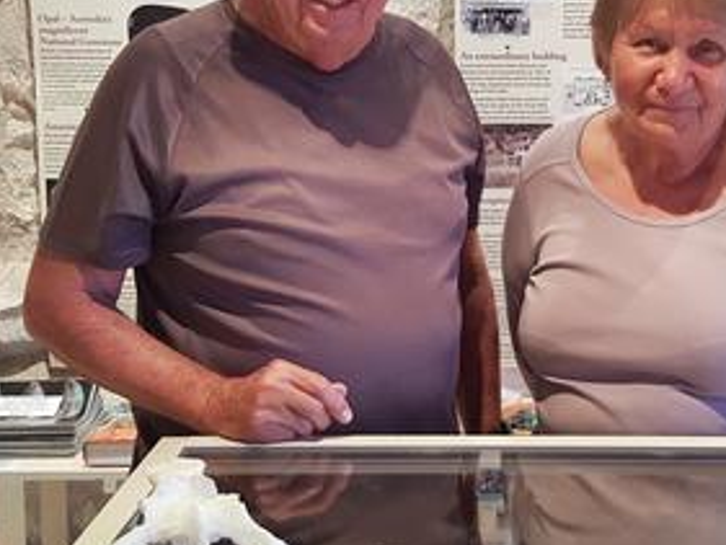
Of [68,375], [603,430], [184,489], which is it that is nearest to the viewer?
[184,489]

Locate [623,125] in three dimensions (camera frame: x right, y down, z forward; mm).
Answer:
(339, -191, 1773)

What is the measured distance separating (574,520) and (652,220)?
56 centimetres

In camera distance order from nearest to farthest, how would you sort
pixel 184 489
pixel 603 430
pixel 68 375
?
pixel 184 489
pixel 603 430
pixel 68 375

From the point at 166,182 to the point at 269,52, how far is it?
0.69ft

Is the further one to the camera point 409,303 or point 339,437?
point 409,303

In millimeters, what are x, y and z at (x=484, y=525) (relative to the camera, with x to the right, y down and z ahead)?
(109, 227, 1236)

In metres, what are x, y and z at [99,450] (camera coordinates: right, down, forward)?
(-0.55, 0.37, 2.95)

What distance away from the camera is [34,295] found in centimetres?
180

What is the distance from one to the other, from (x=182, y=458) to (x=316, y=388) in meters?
0.16

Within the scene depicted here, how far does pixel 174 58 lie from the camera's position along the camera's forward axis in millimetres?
1754

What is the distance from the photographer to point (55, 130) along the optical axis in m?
3.20

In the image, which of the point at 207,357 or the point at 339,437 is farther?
the point at 207,357

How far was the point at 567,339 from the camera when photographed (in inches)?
66.4

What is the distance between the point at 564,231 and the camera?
174 cm

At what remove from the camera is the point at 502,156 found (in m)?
3.13

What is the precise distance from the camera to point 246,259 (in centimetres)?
172

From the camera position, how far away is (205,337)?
5.78 feet

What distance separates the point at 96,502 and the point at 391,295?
52 centimetres

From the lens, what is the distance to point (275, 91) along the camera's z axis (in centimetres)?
175

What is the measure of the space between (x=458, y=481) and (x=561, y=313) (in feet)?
1.47

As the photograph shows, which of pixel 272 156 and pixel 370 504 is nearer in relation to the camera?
pixel 370 504

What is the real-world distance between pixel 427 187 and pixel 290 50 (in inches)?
9.7
